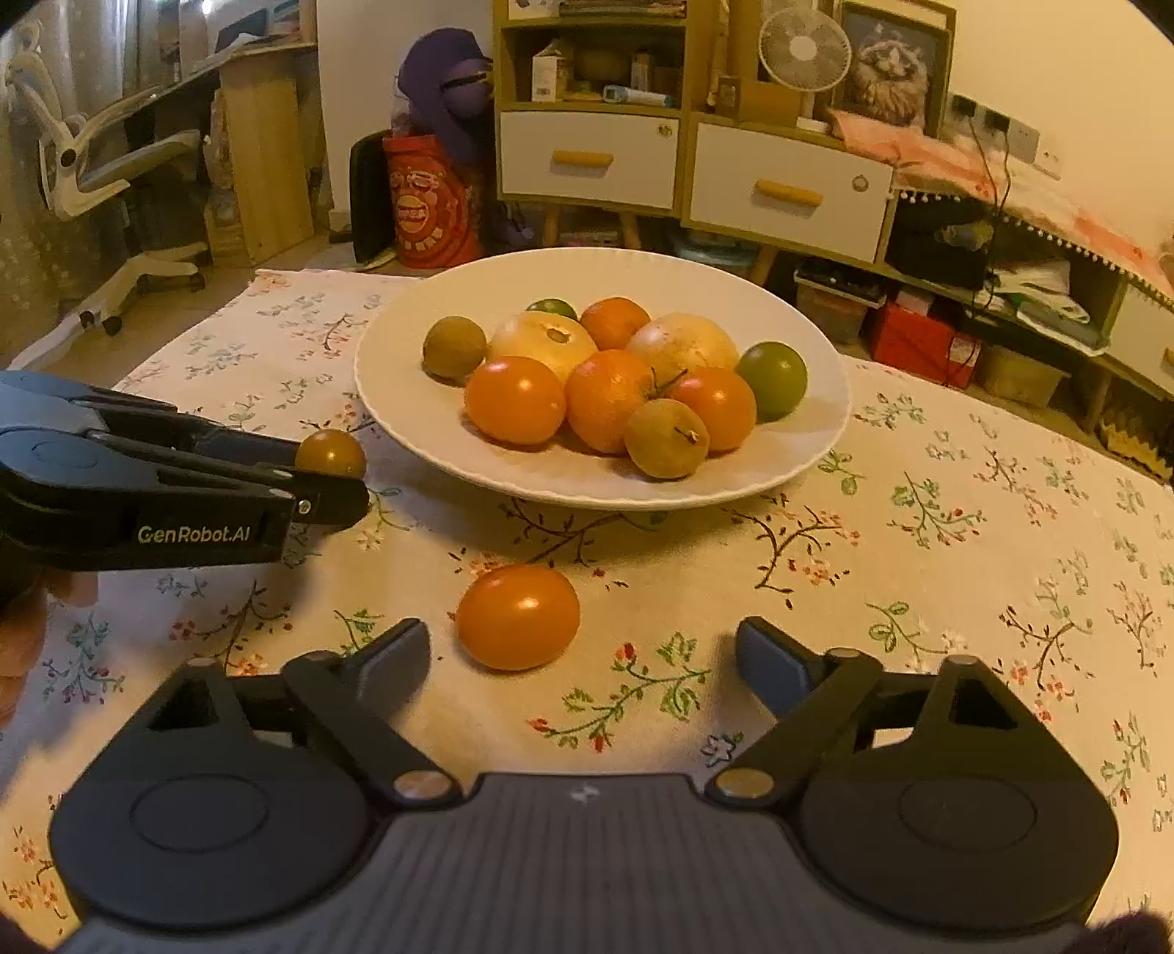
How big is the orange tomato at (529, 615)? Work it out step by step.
Real size ≈ 3.6 cm
Edge pixels: (455, 629), (579, 606)
Apparent size = √((579 − 455)² + (629 − 606)²) = 126 px
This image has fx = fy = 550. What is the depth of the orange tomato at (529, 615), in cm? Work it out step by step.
Distance = focal length × real size ÷ apparent size = 550 × 3.6 ÷ 126 = 15.7 cm
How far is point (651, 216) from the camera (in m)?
1.004
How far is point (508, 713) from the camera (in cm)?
14.7
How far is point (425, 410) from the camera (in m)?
0.197
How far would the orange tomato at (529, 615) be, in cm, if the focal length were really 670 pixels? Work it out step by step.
Distance = focal length × real size ÷ apparent size = 670 × 3.6 ÷ 126 = 19.1 cm
